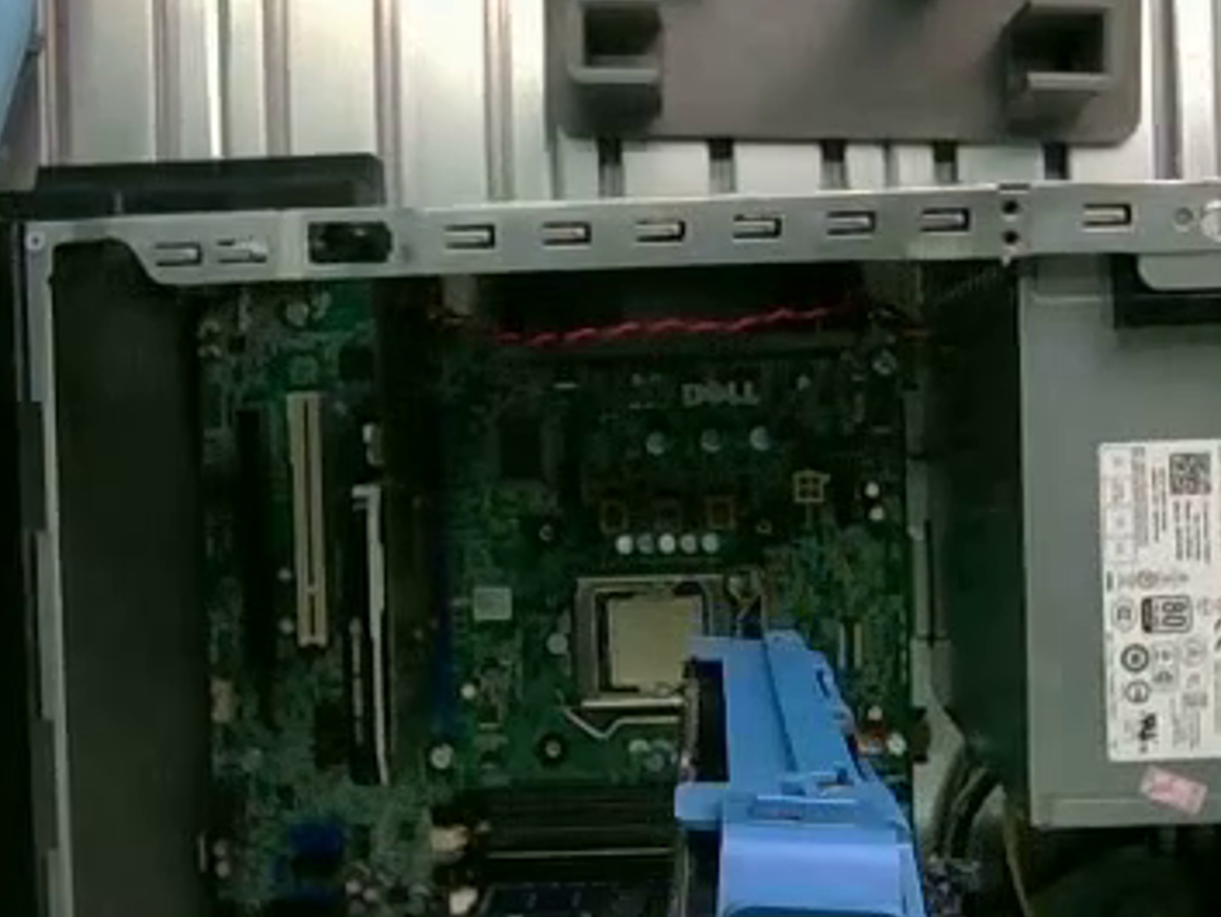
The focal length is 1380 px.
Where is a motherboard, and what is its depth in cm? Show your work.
Location: (482, 520)
Edges: (209, 646), (911, 636)
Size in the image = √((911 − 209)² + (646 − 636)²) = 702 px
Actual size ≈ 24.3 cm
Depth = focal length × actual size / size in the image = 1380 × 24.3 / 702 = 47.8 cm
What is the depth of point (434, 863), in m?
0.471
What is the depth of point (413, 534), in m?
0.429
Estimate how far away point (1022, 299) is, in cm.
33.0
